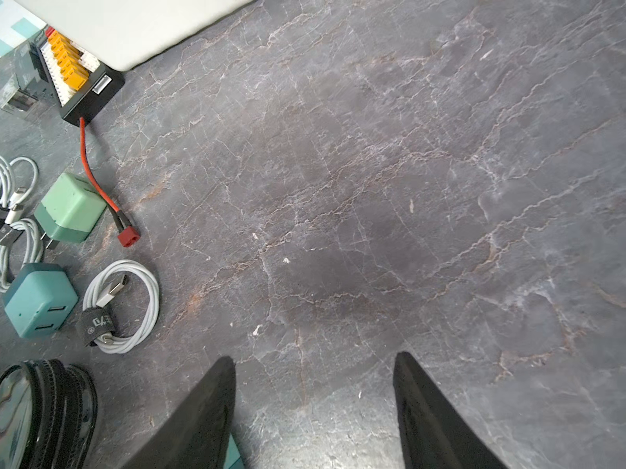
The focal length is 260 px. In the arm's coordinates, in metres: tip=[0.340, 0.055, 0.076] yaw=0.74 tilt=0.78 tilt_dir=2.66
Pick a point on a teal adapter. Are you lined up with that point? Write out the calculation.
Teal adapter: at (39, 297)
Spot straight below the gripper: (347, 348)
Offset right in the picture ≈ -0.244 m
Offset up in the picture ≈ 0.026 m
Picture right, in the arm's axes = (cos(yaw), sin(yaw)) = (cos(0.74), sin(0.74)) = (0.738, 0.674)
Picture up, in the arm's axes = (-sin(yaw), cos(yaw)) = (-0.674, 0.738)
Move = offset right * picture right + offset up * picture up = -0.244 * (0.738, 0.674) + 0.026 * (-0.674, 0.738) = (-0.198, -0.145) m
Target = tip + move = (0.340, 0.055) + (-0.198, -0.145) = (0.142, -0.090) m
Distance to move = sqrt((-0.198)^2 + (-0.145)^2) = 0.245 m
Lined up (within 0.02 m)? 0.245 >= 0.02, so no
